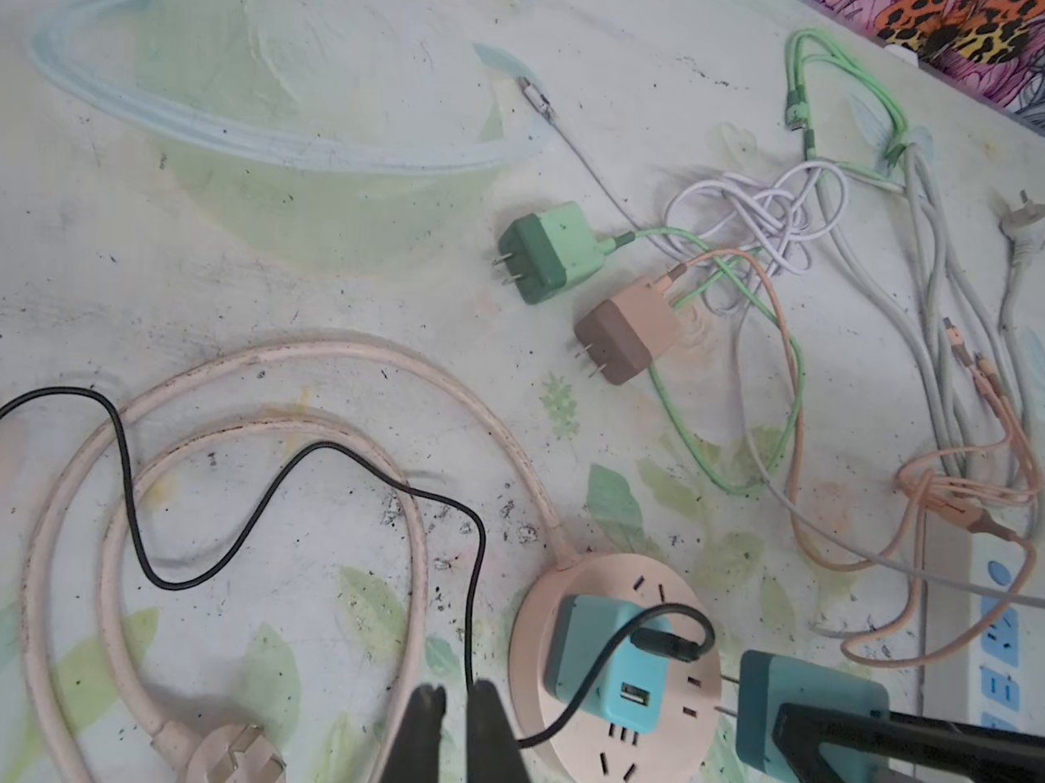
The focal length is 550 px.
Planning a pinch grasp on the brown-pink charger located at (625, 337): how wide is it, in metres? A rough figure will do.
about 0.05 m
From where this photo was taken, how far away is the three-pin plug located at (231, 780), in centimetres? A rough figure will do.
about 20 cm
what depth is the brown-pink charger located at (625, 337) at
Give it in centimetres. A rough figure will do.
about 30 cm
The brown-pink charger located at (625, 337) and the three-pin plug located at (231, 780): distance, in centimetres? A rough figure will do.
about 25 cm
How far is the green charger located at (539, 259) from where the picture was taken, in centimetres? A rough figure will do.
about 29 cm
